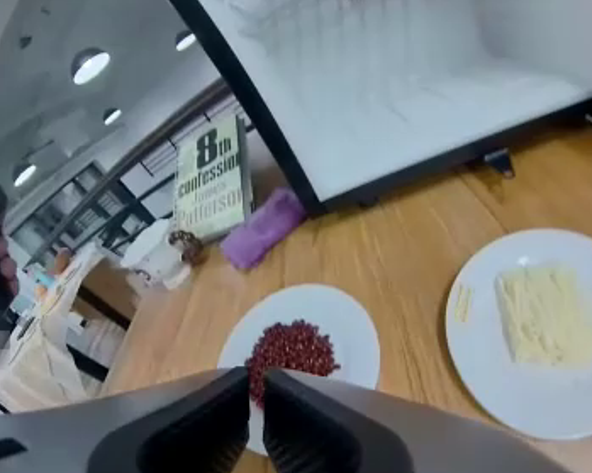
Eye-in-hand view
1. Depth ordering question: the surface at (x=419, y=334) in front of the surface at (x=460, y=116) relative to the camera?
Yes
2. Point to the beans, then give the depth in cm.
(x=294, y=346), 22.6 centimetres
